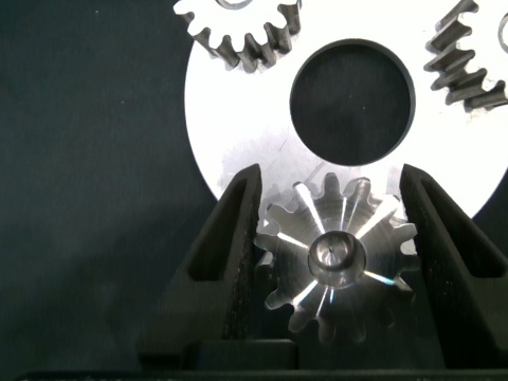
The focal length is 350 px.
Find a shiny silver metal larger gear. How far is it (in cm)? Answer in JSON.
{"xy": [338, 243], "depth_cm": 9.7}
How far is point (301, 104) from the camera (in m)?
0.143
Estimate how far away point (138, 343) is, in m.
0.064
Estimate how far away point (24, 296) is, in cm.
16.0
